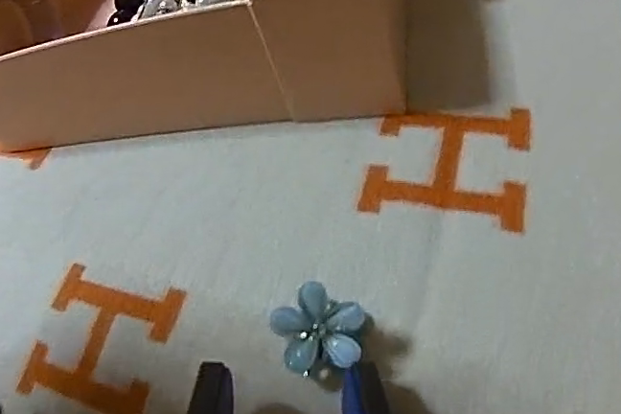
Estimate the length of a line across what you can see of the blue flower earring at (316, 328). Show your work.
Physical size ≈ 1.9 cm
Edges: (289, 339), (363, 310)
Apparent size = √((363 − 289)² + (339 − 310)²) = 79 px
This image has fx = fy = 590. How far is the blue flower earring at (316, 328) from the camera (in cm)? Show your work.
Depth = focal length × physical size / apparent size = 590 × 1.9 / 79 = 14.2 cm
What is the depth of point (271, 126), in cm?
18.9
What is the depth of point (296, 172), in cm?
17.4
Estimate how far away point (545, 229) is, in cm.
14.0
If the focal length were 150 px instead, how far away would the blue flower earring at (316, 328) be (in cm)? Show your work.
Depth = focal length × physical size / apparent size = 150 × 1.9 / 79 = 3.6 cm
